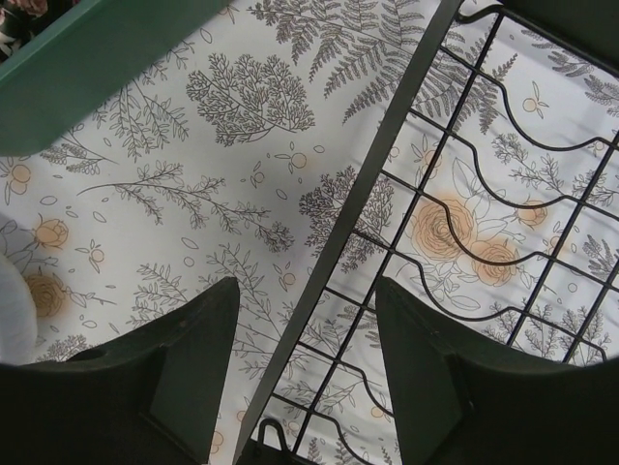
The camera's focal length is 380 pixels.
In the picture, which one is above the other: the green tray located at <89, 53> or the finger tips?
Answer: The green tray located at <89, 53>
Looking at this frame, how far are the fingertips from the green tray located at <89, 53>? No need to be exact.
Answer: About 13 cm
